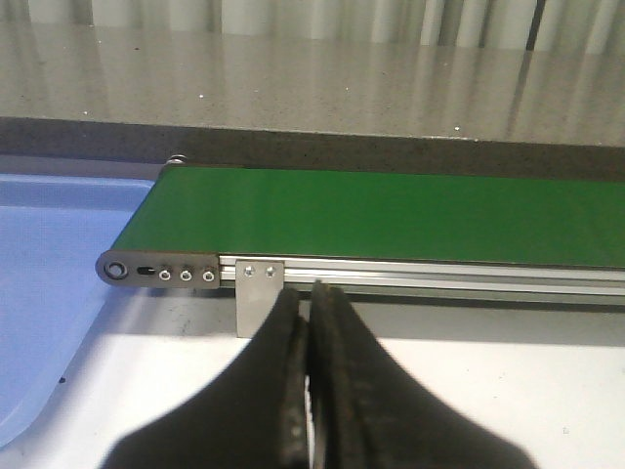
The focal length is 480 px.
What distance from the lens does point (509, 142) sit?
0.496 metres

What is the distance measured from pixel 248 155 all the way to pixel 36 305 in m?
0.235

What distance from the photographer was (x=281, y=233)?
1.166 ft

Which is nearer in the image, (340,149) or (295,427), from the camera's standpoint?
(295,427)

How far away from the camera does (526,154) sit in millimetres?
501

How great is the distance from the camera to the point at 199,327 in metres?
0.364

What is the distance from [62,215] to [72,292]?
0.142 metres

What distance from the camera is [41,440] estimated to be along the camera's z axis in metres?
0.275

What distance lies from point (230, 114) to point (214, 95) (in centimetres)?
8.4

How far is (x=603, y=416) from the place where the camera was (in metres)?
0.310

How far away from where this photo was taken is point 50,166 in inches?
20.05

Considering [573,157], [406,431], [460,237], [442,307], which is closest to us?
[406,431]

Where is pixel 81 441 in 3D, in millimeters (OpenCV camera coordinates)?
(-132, 130, 276)

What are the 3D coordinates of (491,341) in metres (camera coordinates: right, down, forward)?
(0.136, 0.098, 0.367)

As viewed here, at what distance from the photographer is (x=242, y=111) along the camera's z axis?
539 mm

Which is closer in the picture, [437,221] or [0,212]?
[437,221]

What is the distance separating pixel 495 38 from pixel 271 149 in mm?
818

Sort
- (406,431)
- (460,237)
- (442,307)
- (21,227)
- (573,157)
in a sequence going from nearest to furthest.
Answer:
(406,431), (460,237), (442,307), (21,227), (573,157)

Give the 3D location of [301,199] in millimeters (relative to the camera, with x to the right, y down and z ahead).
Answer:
(-10, -11, 405)

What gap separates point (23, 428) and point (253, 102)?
16.43 inches

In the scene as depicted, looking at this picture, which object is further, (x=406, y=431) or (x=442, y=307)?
(x=442, y=307)

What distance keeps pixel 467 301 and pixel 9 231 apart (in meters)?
0.429

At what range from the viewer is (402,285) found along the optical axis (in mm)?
338
